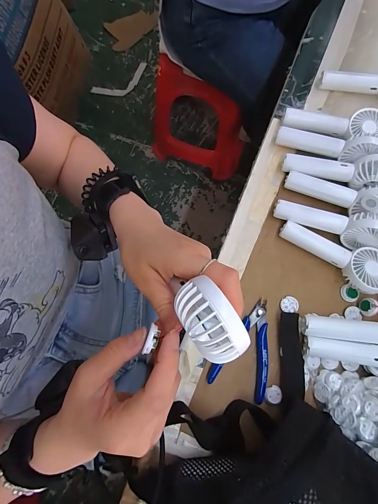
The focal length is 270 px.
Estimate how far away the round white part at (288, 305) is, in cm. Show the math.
Edges: (279, 304), (298, 304)
Actual span ≈ 2.5 cm
Span in pixels = 298 - 279 = 19 px
Distance = focal length * actual span / span in pixels = 270 * 2.5 / 19 = 35.5 cm
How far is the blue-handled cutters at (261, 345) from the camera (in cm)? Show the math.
Edges: (261, 299), (258, 404)
Actual span ≈ 13.1 cm
Span in pixels = sqrt((261 - 258)^2 + (404 - 299)^2) = 105 px
Distance = focal length * actual span / span in pixels = 270 * 13.1 / 105 = 33.7 cm
